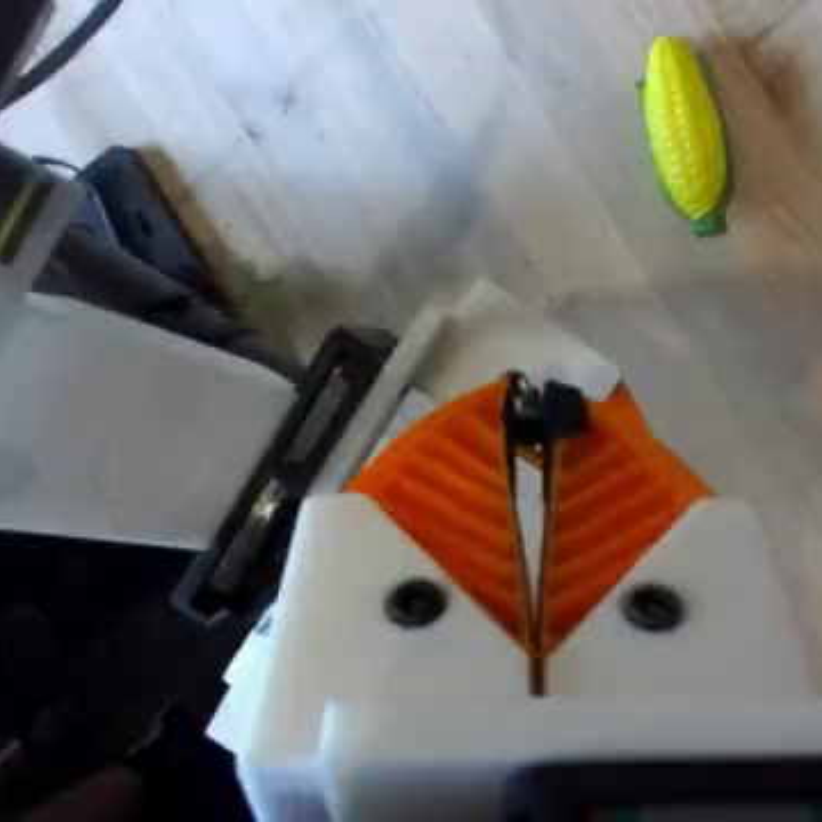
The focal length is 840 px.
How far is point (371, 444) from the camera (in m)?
0.249
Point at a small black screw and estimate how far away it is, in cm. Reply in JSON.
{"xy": [544, 412], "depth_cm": 17.9}
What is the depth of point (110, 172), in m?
0.467
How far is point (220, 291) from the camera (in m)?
0.468
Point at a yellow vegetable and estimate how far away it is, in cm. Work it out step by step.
Pixel: (683, 126)
Edge pixels: (650, 145), (725, 127)
Size in the image = √((725 - 650)² + (145 - 127)²) = 77 px
Actual size ≈ 3.5 cm
Depth = focal length × actual size / size in the image = 840 × 3.5 / 77 = 38.2 cm
